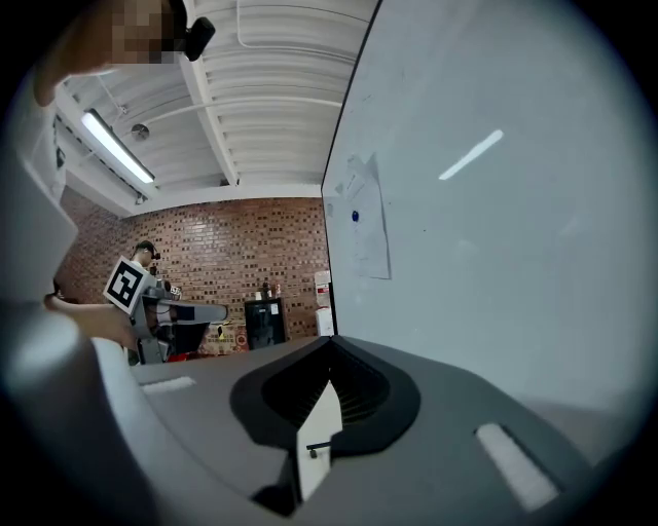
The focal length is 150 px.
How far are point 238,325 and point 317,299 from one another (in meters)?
1.049

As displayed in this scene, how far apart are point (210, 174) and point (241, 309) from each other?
2.192 meters

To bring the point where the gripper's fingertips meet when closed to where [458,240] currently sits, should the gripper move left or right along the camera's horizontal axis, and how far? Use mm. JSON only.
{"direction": "right", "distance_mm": 153}

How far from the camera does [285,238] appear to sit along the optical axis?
2.174m

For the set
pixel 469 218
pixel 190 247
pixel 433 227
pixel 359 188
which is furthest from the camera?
pixel 190 247

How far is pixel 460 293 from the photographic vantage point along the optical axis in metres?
0.147

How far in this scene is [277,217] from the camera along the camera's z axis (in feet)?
7.152

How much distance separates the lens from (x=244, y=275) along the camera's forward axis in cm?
199.7

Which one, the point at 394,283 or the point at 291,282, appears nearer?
the point at 394,283

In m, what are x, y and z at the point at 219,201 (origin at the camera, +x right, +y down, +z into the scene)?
(-1.703, -0.905, 2.009)

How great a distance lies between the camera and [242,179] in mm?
2155

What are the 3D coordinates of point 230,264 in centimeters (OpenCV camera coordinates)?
(-140.0, 5.3, 196.8)

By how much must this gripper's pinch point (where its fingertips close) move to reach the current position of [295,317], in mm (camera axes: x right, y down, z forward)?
(-490, 762, 2002)

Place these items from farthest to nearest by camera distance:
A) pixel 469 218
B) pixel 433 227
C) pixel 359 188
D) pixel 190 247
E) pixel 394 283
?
pixel 190 247 > pixel 359 188 > pixel 394 283 > pixel 433 227 > pixel 469 218

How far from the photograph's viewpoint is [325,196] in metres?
0.840

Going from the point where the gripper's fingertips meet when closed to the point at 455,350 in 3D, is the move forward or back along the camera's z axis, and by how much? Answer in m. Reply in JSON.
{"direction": "forward", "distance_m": 0.038}

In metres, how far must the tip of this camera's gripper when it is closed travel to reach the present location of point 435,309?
0.171

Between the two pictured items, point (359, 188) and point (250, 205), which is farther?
point (250, 205)

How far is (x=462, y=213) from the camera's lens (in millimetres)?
138

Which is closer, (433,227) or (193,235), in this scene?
(433,227)

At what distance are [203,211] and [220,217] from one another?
0.337 meters

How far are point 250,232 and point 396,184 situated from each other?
2.243 m

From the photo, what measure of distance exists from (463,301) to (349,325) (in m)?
0.508

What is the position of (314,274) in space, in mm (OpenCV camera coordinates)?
(-235, 201, 2205)

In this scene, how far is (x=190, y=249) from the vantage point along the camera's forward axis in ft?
6.014

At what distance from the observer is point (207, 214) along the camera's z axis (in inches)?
76.72

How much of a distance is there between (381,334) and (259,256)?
208.1 cm
